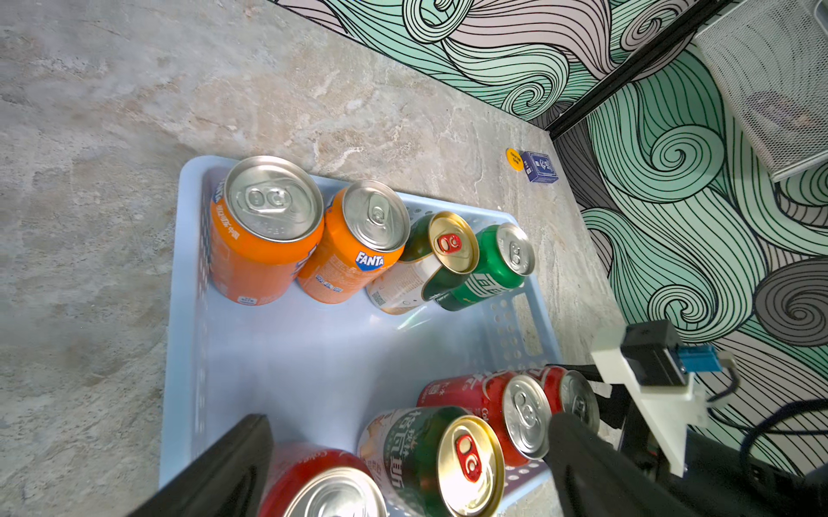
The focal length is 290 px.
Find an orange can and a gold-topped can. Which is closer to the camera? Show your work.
Orange can: pixel (366, 214), depth ≈ 20.4 cm
Gold-topped can: pixel (435, 264), depth ≈ 22.9 cm
Compare the depths: 20.4 < 22.9
Answer: orange can
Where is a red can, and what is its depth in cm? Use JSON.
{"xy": [504, 397], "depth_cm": 21.2}
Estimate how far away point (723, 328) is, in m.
0.558
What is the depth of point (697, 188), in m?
0.583
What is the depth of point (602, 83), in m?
0.699
